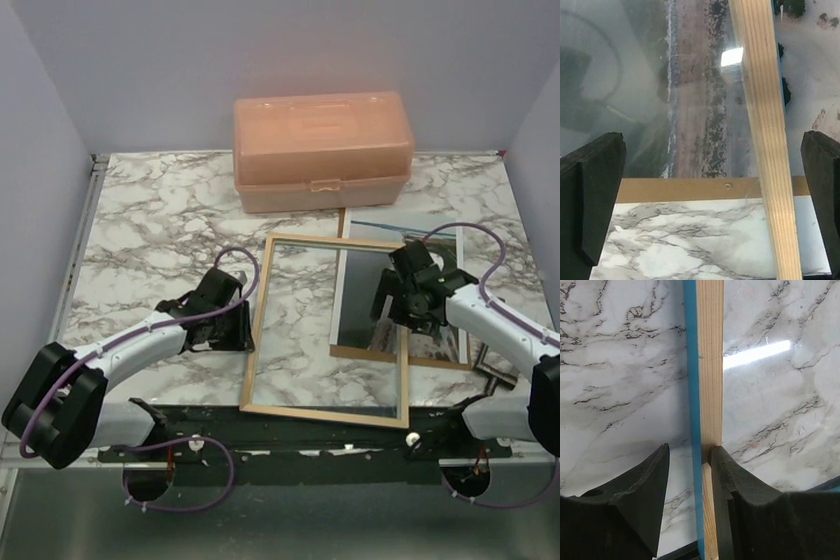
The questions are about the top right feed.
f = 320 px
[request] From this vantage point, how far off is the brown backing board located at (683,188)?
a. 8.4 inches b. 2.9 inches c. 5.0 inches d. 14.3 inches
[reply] a
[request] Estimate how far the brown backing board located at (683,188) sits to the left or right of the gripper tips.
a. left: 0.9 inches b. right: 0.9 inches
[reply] a
